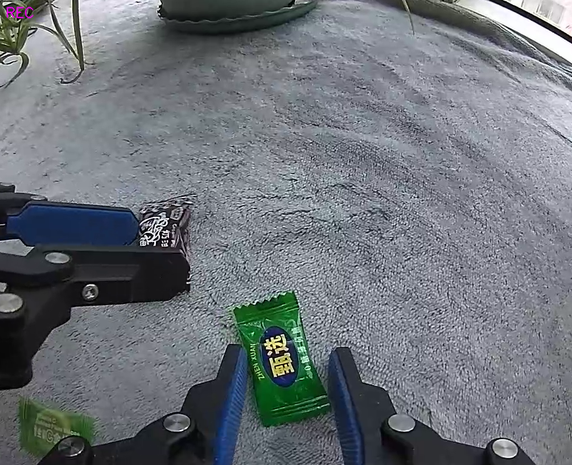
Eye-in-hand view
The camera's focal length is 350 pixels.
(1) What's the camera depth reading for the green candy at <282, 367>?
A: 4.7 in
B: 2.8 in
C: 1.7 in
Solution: A: 4.7 in
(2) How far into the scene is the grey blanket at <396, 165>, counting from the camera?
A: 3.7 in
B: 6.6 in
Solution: B: 6.6 in
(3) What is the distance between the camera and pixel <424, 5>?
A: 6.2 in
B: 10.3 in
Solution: B: 10.3 in
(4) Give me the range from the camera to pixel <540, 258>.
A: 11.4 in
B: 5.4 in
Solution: B: 5.4 in
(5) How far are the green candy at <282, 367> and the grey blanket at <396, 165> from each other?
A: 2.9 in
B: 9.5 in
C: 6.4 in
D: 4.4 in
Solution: D: 4.4 in
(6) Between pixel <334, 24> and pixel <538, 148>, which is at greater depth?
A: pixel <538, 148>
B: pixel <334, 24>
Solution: B: pixel <334, 24>
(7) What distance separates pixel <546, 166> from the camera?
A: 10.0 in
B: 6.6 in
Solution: B: 6.6 in
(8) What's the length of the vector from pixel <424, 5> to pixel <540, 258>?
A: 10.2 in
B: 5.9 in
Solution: A: 10.2 in
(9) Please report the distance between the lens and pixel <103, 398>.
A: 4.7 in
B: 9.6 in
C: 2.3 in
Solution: A: 4.7 in
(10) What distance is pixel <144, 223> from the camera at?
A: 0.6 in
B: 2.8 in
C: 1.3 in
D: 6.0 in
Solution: D: 6.0 in
